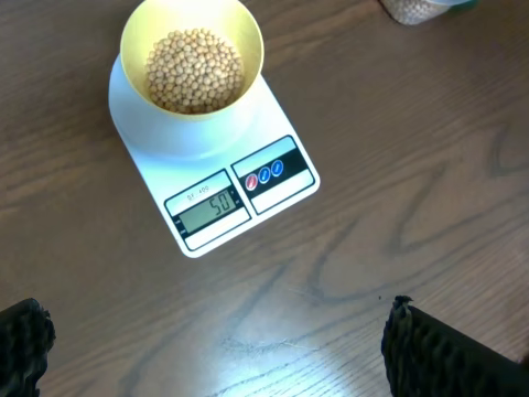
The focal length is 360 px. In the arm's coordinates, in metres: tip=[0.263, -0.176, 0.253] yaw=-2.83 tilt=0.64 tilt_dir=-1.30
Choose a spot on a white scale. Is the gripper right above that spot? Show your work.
White scale: pixel (219, 192)
Where the gripper would land: (212, 281)
Gap right in the picture ≈ 0.006 m
Gap up in the picture ≈ 0.084 m
Picture right, in the arm's axes = (cos(yaw), sin(yaw)) = (cos(-2.83), sin(-2.83)) = (-0.952, -0.307)
Picture up, in the arm's axes = (-sin(yaw), cos(yaw)) = (0.307, -0.952)
Move = gap right · picture right + gap up · picture up = 0.006 · (-0.952, -0.307) + 0.084 · (0.307, -0.952) = (0.020, -0.082) m
Goal = tip + move = (0.263, -0.176) + (0.020, -0.082) = (0.283, -0.258) m
Length of the move = √(0.020² + (-0.082)²) = 0.084 m
Lined up (within 0.02 m)? 0.084 ≥ 0.02, so no
